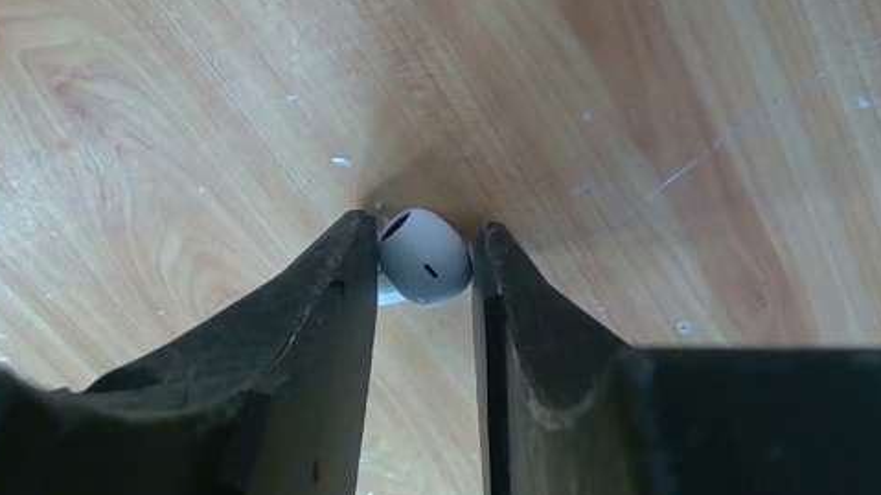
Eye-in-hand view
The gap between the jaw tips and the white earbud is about 7 mm.
